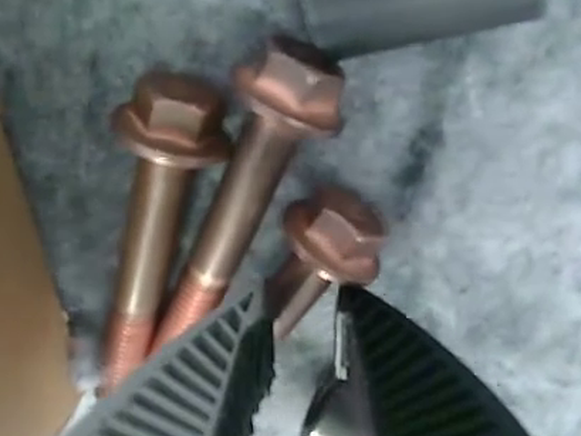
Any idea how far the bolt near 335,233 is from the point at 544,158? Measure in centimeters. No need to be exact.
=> 4cm
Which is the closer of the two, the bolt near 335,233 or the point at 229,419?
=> the point at 229,419
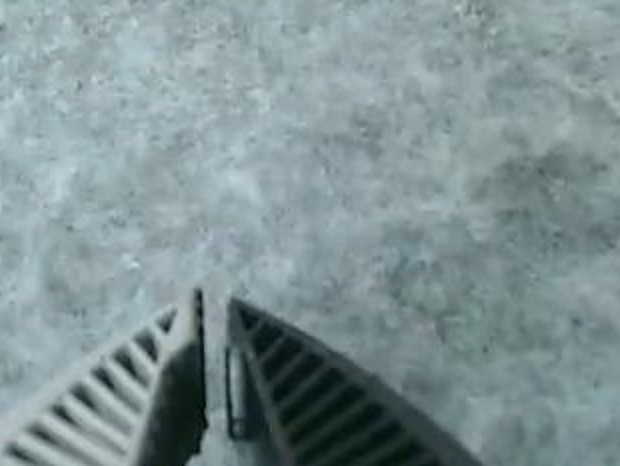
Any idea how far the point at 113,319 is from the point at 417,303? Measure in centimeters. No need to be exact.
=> 6cm
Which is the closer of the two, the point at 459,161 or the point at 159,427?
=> the point at 159,427
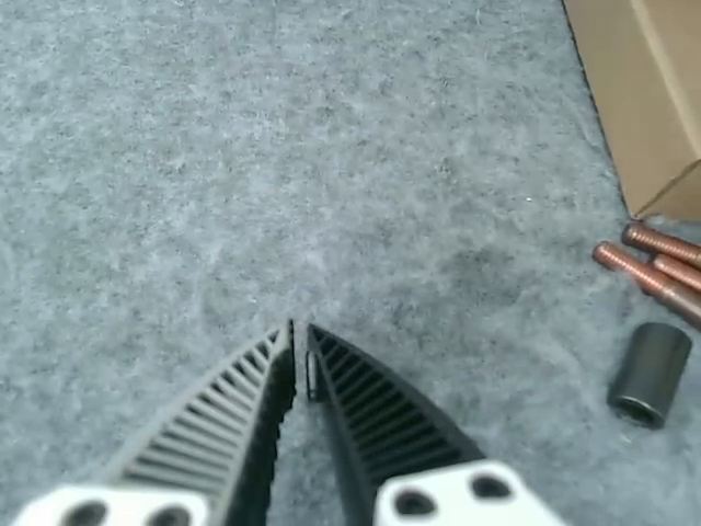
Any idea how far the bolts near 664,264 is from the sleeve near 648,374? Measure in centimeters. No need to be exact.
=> 5cm
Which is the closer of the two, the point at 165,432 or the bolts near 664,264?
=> the point at 165,432
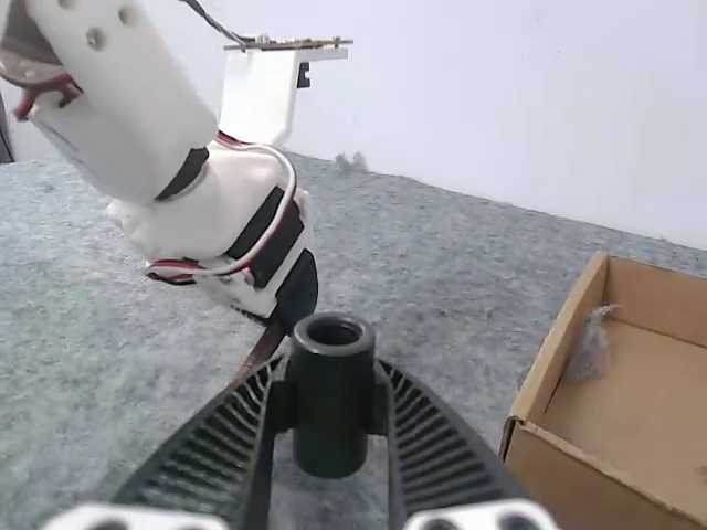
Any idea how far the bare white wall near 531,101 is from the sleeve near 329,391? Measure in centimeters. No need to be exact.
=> 42cm
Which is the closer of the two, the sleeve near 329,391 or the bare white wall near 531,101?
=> the sleeve
